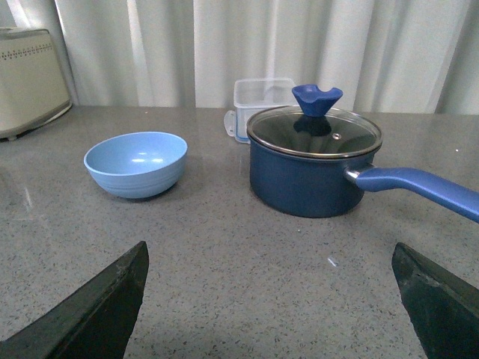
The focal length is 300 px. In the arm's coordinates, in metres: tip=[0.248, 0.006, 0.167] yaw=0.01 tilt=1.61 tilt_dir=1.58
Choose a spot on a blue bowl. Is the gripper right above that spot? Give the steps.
Blue bowl: pixel (137, 164)
Spot straight below the gripper: below the picture
Error right in the picture ≈ -0.170 m
Error up in the picture ≈ 0.336 m
Picture right, in the arm's axes = (cos(yaw), sin(yaw)) = (cos(0.01), sin(0.01)) = (1.000, 0.010)
Picture up, in the arm's axes = (-sin(yaw), cos(yaw)) = (-0.010, 1.000)
Move = error right · picture right + error up · picture up = -0.170 · (1.000, 0.010) + 0.336 · (-0.010, 1.000) = (-0.173, 0.334) m
Target = tip + move = (0.248, 0.006) + (-0.173, 0.334) = (0.075, 0.340) m
Length of the move = √((-0.173)² + 0.334²) = 0.376 m
Lined up (within 0.02 m)? 0.376 ≥ 0.02, so no
